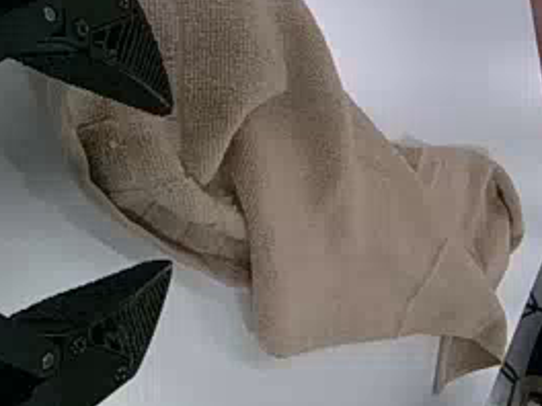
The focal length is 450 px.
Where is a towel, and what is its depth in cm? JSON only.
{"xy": [364, 226], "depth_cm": 34.7}
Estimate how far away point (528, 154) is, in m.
0.683
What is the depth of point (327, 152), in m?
0.285
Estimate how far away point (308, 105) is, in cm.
26.6
